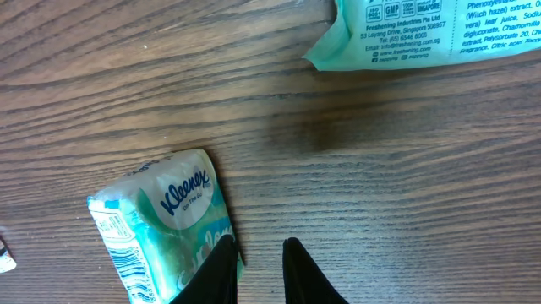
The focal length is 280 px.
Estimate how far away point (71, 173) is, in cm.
16.0
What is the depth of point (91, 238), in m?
0.17
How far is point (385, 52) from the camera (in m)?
0.08
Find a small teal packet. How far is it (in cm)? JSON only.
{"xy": [158, 211], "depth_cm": 9.6}
